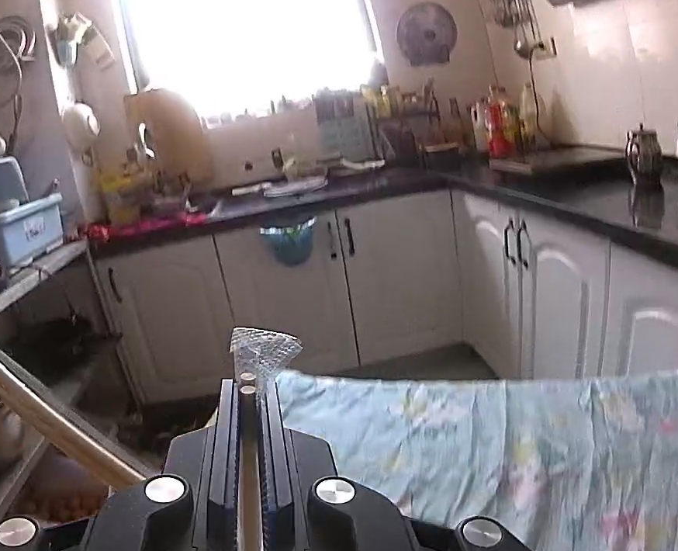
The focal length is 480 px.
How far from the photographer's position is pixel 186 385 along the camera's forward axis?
170.3 cm

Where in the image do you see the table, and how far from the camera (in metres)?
[601, 469], 0.474 metres

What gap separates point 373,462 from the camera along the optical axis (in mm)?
583

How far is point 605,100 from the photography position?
141.6cm

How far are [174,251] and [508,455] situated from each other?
1315 mm

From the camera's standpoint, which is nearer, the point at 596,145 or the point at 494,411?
the point at 494,411

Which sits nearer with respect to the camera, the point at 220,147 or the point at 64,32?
the point at 64,32

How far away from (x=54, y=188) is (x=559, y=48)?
75.99 inches

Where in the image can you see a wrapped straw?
(252, 546)

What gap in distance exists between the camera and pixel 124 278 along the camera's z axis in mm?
1555

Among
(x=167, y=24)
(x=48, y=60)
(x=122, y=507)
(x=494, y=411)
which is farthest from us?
(x=167, y=24)

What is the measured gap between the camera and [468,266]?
166.3 cm

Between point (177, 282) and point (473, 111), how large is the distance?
141.4 cm

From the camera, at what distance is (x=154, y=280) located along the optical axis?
1573 mm

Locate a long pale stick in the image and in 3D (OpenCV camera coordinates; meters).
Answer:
(35, 399), at (-0.126, 0.053, 0.167)

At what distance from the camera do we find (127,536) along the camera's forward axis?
6.1cm

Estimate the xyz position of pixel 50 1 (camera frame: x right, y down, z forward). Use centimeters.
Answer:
(-119.0, -122.2, 153.7)

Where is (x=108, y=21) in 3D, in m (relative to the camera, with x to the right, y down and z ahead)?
(-1.003, -1.185, 1.774)

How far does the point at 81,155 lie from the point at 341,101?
46.25 inches

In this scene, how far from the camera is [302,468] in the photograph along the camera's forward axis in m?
0.09
